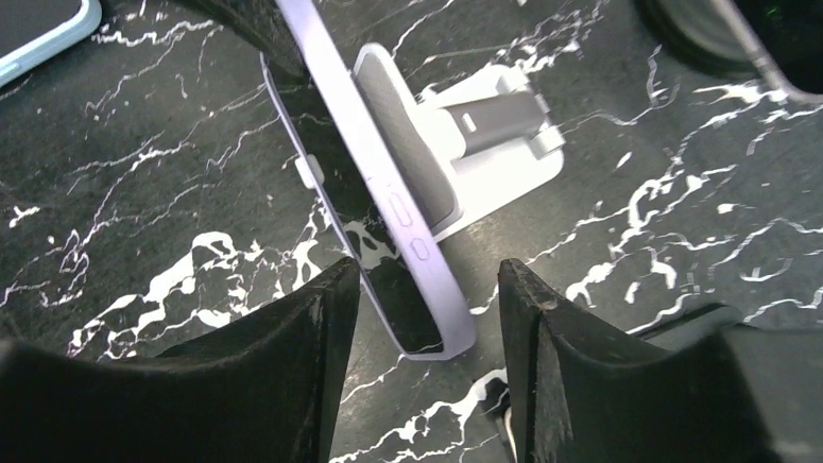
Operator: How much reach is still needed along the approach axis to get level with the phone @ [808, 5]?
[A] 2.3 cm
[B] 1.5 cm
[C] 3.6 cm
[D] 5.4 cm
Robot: [D]
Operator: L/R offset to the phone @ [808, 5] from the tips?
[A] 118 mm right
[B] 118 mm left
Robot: [A]
